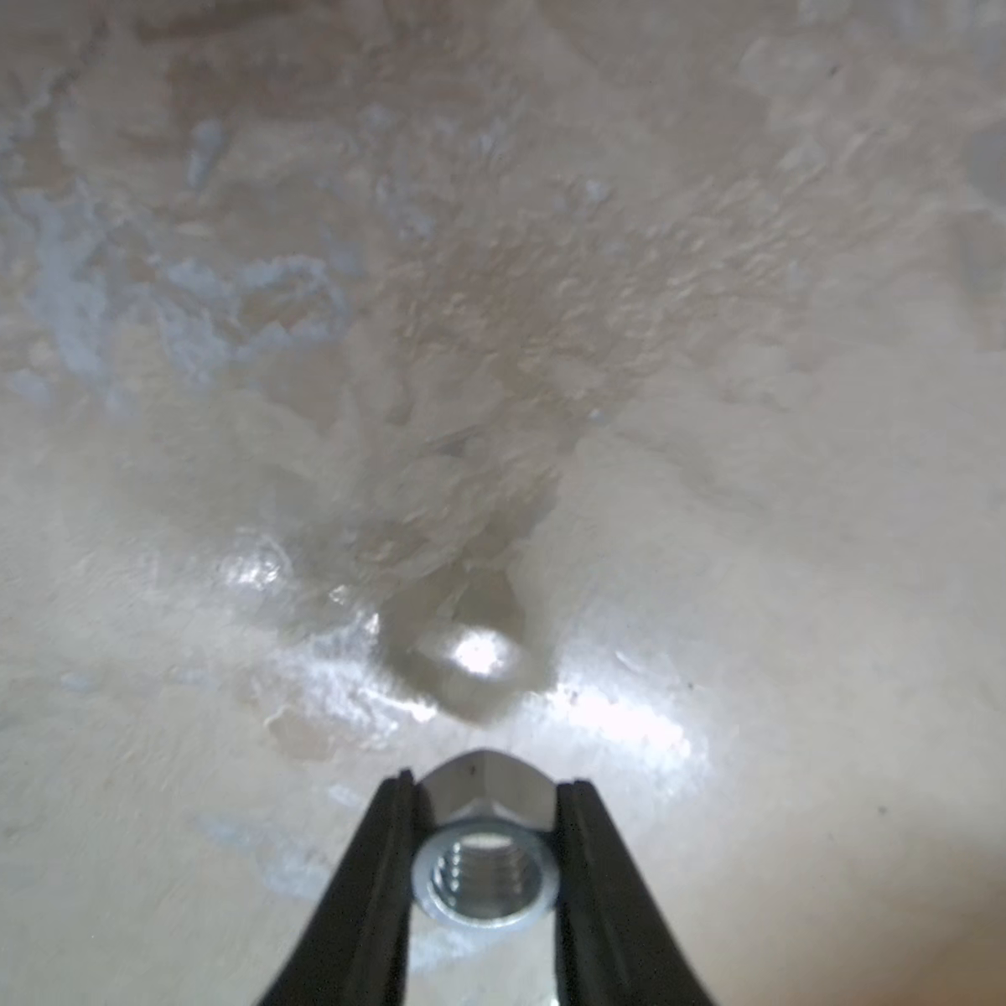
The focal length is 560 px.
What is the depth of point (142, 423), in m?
0.09
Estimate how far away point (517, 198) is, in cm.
8.1
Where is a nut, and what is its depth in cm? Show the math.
Pixel: (486, 878)
Endpoints: (425, 839), (547, 839)
Span in the image = 547 - 425 = 122 px
True span ~ 1.7 cm
Depth = focal length * true span / span in the image = 560 * 1.7 / 122 = 7.8 cm
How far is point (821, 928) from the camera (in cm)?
12.9
